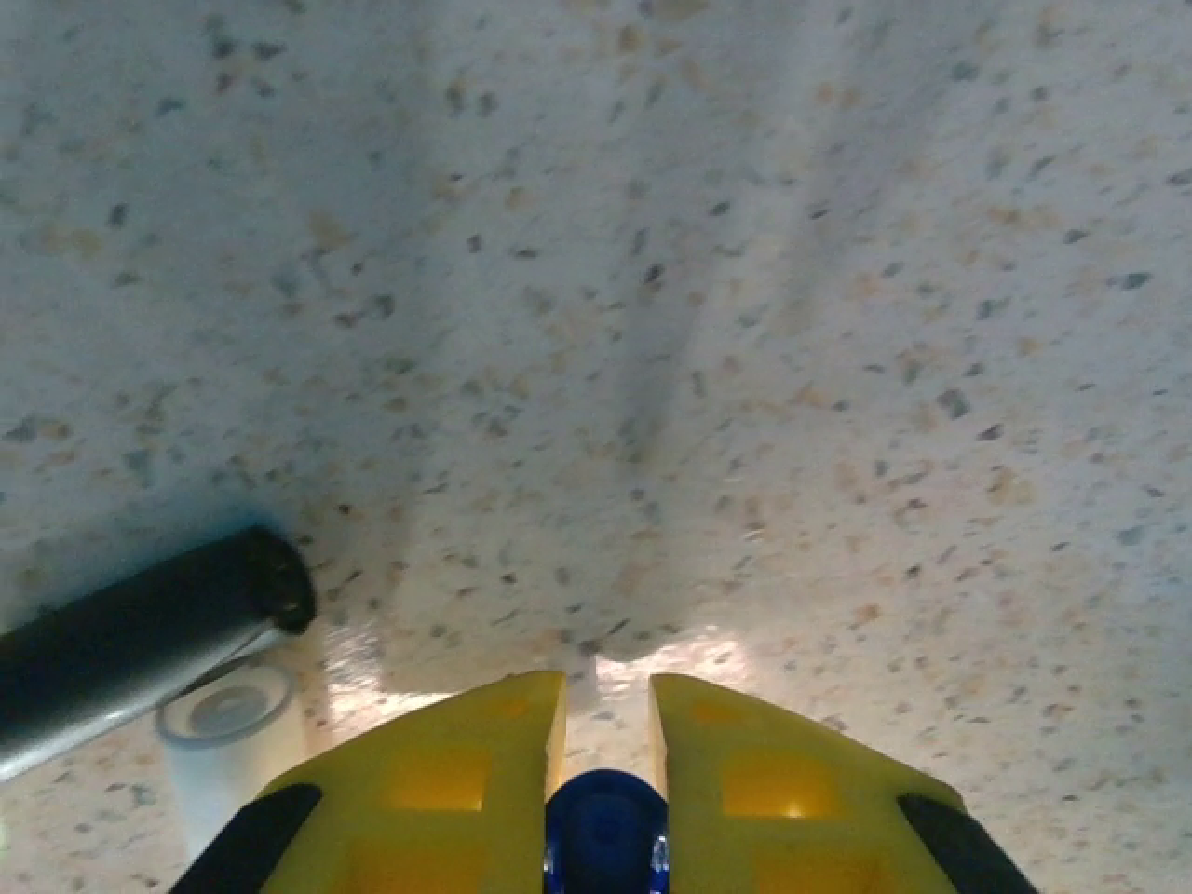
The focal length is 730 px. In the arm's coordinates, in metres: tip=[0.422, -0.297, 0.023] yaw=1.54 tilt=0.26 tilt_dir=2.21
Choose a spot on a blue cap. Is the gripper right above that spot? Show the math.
Blue cap: at (606, 835)
Going straight down, the gripper lands at: (605, 712)
Offset right in the image ≈ -0.003 m
Offset up in the image ≈ -0.002 m
Image right, in the arm's axes = (cos(yaw), sin(yaw)) = (cos(1.54), sin(1.54)) = (0.031, 1.000)
Image up, in the arm's axes = (-sin(yaw), cos(yaw)) = (-1.000, 0.031)
Move = offset right · image right + offset up · image up = -0.003 · (0.031, 1.000) + (-0.002) · (-1.000, 0.031) = (0.002, -0.003) m
Target = tip + move = (0.422, -0.297) + (0.002, -0.003) = (0.424, -0.300) m
Length of the move = √(0.002² + (-0.003)²) = 0.004 m
Lined up (within 0.02 m)? 0.004 < 0.02, so yes
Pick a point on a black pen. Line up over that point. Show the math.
Black pen: at (131, 643)
Going straight down, the gripper lands at: (605, 712)
Offset right in the image ≈ -0.052 m
Offset up in the image ≈ 0.019 m
Image right, in the arm's axes = (cos(yaw), sin(yaw)) = (cos(1.54), sin(1.54)) = (0.031, 1.000)
Image up, in the arm's axes = (-sin(yaw), cos(yaw)) = (-1.000, 0.031)
Move = offset right · image right + offset up · image up = -0.052 · (0.031, 1.000) + 0.019 · (-1.000, 0.031) = (-0.021, -0.051) m
Target = tip + move = (0.422, -0.297) + (-0.021, -0.051) = (0.401, -0.348) m
Length of the move = √((-0.021)² + (-0.051)²) = 0.055 m
Already lined up (within 0.02 m)? 0.055 ≥ 0.02, so no
